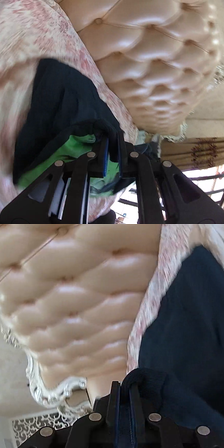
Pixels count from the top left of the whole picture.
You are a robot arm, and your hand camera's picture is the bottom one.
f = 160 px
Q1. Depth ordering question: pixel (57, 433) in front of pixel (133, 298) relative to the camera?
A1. yes

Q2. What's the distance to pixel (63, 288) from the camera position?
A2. 39.3 cm

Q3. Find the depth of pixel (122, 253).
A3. 33.9 cm

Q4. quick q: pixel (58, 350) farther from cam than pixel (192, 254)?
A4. yes

